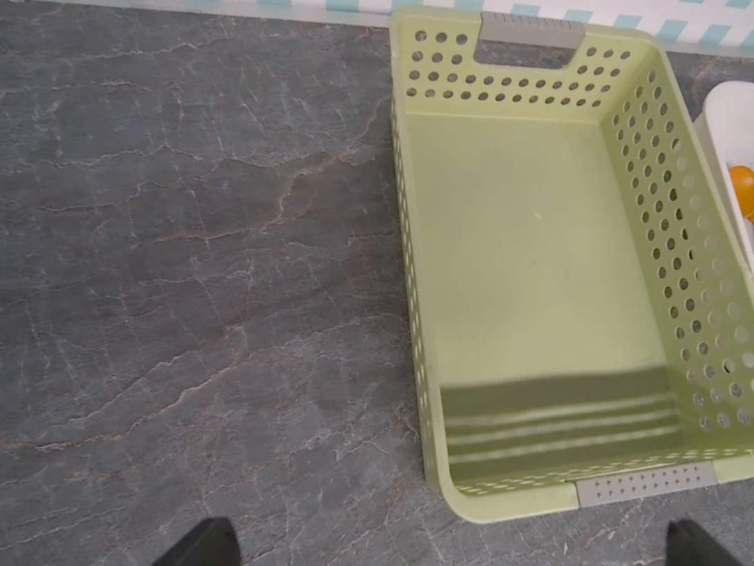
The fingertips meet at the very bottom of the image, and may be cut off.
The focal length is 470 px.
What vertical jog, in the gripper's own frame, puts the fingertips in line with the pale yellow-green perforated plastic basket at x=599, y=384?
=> down 12.2 cm
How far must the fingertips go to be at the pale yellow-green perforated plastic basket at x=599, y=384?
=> 26.2 cm
